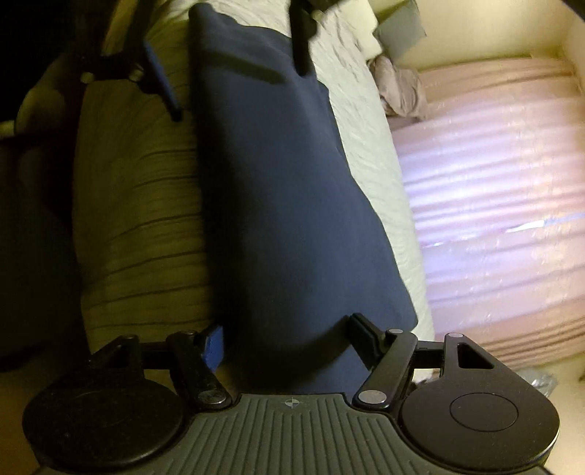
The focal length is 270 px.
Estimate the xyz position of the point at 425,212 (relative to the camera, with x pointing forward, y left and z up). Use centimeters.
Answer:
(193.6, -102.1, 33.2)

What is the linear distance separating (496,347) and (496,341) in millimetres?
55

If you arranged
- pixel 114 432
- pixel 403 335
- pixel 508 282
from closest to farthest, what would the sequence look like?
pixel 114 432 < pixel 403 335 < pixel 508 282

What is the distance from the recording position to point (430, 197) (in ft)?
6.224

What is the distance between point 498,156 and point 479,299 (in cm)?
116.2

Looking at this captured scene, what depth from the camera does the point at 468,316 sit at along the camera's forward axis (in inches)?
74.01

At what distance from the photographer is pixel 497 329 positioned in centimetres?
175.8

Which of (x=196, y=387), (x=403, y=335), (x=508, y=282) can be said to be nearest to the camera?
(x=196, y=387)

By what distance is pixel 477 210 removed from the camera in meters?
1.749

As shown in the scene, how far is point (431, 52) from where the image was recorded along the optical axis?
1.504m

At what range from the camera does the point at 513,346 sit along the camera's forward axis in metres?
1.685

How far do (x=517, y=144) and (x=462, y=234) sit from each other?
914mm

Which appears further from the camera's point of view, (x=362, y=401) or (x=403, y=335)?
(x=403, y=335)

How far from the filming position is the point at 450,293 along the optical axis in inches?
76.23

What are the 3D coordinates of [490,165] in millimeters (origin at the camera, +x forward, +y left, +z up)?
(1624, -1520, 699)

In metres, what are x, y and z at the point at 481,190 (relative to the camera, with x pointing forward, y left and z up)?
(1.701, -1.443, 0.498)

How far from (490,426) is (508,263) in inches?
91.68

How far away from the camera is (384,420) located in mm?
50

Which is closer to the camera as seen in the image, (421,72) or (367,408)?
(367,408)

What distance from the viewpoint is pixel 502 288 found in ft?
5.649

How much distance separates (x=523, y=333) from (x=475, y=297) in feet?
1.990

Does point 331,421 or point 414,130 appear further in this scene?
point 414,130

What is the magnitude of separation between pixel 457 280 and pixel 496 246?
43.3 cm
